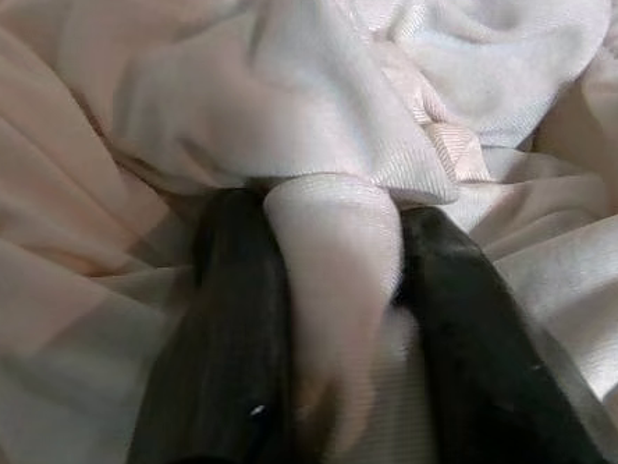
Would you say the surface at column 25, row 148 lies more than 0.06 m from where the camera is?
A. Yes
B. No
A
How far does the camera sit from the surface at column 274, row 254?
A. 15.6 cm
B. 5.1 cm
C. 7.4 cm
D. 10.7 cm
C
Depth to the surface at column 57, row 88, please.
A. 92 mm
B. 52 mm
A
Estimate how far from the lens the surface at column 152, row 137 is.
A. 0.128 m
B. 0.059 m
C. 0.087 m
C
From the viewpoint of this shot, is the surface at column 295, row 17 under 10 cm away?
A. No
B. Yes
B
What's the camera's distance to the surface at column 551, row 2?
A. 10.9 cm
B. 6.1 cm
A
